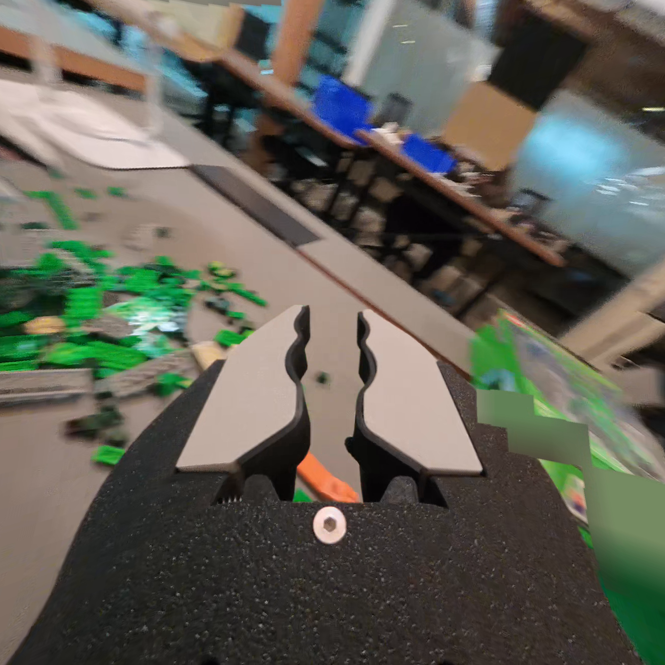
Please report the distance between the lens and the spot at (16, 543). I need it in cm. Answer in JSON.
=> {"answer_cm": 12.5}
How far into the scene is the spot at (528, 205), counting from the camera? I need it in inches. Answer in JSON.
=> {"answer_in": 83.8}
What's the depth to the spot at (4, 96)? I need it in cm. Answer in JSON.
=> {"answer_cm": 36.8}
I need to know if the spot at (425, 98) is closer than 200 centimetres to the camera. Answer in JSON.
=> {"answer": false}
